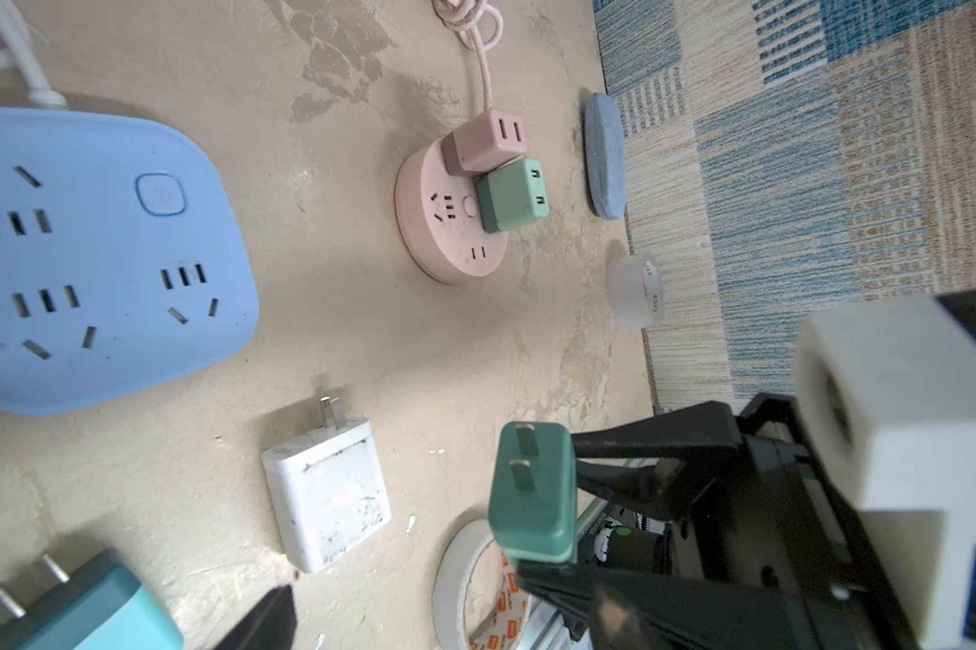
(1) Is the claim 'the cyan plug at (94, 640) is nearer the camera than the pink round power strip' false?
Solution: no
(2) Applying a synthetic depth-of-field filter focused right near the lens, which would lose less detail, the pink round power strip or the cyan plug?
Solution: the cyan plug
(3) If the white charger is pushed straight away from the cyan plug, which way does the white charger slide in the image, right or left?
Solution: right
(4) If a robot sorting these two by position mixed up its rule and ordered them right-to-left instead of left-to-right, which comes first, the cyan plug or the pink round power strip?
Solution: the pink round power strip
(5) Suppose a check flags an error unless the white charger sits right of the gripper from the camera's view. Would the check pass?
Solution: no
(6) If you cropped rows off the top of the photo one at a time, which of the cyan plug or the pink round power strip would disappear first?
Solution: the pink round power strip
